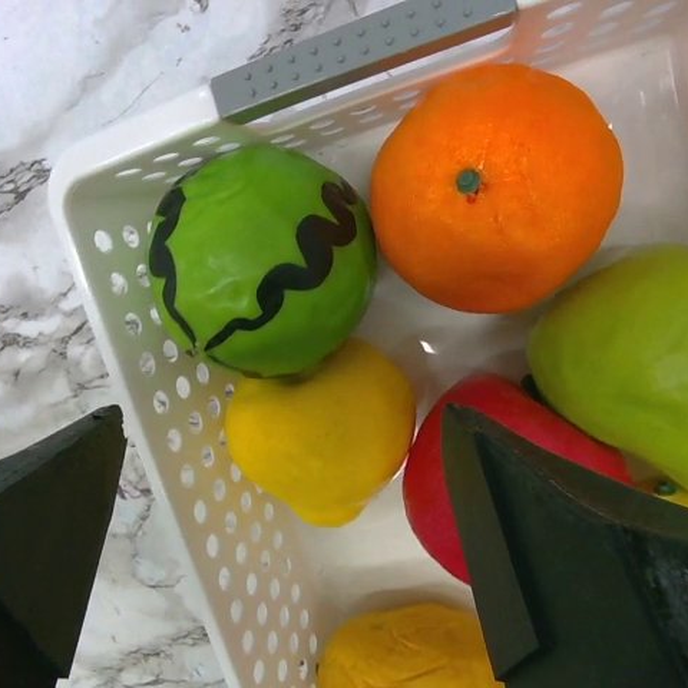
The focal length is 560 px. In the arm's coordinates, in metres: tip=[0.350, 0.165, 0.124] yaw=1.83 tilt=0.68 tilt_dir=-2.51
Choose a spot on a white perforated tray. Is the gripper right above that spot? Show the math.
White perforated tray: pixel (670, 68)
Where the gripper would land: (337, 363)
Offset right in the image ≈ 0.107 m
Offset up in the image ≈ 0.100 m
Image right, in the arm's axes = (cos(yaw), sin(yaw)) = (cos(1.83), sin(1.83)) = (-0.256, 0.967)
Image up, in the arm's axes = (-sin(yaw), cos(yaw)) = (-0.967, -0.256)
Move = offset right × image right + offset up × image up = 0.107 × (-0.256, 0.967) + 0.100 × (-0.967, -0.256) = (-0.124, 0.078) m
Target = tip + move = (0.350, 0.165) + (-0.124, 0.078) = (0.226, 0.243) m
Distance to move = √((-0.124)² + 0.078²) = 0.146 m
Lined up (within 0.02 m)? 0.146 ≥ 0.02, so no
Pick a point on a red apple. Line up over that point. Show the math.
Red apple: pixel (498, 397)
Where the gripper would land: (337, 363)
Offset right in the image ≈ 0.056 m
Offset up in the image ≈ -0.008 m
Image right, in the arm's axes = (cos(yaw), sin(yaw)) = (cos(1.83), sin(1.83)) = (-0.256, 0.967)
Image up, in the arm's axes = (-sin(yaw), cos(yaw)) = (-0.967, -0.256)
Move = offset right × image right + offset up × image up = 0.056 × (-0.256, 0.967) + (-0.008) × (-0.967, -0.256) = (-0.007, 0.056) m
Target = tip + move = (0.350, 0.165) + (-0.007, 0.056) = (0.343, 0.221) m
Distance to move = √((-0.007)² + 0.056²) = 0.056 m
Lined up already (within 0.02 m)? 0.056 ≥ 0.02, so no
